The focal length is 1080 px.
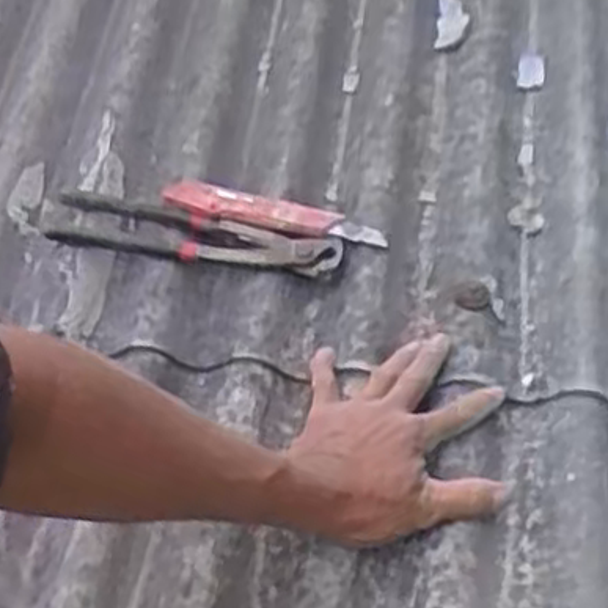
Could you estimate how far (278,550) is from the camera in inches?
26.64

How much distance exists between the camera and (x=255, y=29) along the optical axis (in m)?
0.959

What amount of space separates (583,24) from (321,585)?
602 mm

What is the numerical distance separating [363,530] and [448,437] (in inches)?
3.88

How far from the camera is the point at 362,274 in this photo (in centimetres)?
79.0

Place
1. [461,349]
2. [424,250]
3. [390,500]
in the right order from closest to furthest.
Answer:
1. [390,500]
2. [461,349]
3. [424,250]

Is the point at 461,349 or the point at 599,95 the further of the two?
the point at 599,95

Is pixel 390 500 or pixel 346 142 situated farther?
pixel 346 142

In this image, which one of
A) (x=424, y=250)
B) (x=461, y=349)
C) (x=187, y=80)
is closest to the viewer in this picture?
(x=461, y=349)

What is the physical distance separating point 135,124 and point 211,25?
0.420 feet

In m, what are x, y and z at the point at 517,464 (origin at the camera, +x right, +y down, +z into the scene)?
(0.141, 0.106, 0.722)

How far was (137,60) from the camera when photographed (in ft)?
3.036

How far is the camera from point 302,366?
2.474 feet

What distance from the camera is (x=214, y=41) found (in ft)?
3.091

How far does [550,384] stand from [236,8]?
1.488ft

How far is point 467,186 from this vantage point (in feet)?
2.778

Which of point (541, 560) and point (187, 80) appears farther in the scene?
point (187, 80)

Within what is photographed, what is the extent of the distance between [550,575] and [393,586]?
0.095 metres

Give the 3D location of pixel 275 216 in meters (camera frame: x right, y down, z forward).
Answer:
(-0.021, -0.064, 0.799)

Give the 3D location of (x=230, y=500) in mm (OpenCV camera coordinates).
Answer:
(-40, 107, 581)

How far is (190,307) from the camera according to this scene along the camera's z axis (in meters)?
0.798

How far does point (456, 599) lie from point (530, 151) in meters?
0.393

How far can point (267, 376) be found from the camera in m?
0.746
